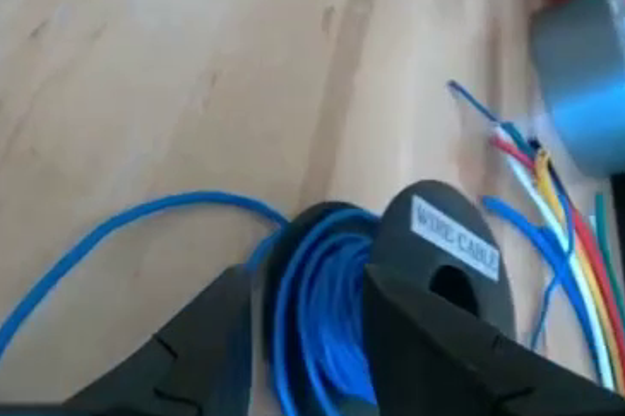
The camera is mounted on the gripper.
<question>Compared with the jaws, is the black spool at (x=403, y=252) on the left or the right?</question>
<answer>Right, I think.</answer>
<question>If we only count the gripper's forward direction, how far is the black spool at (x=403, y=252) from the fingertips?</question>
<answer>Around 1.8 cm forward.</answer>
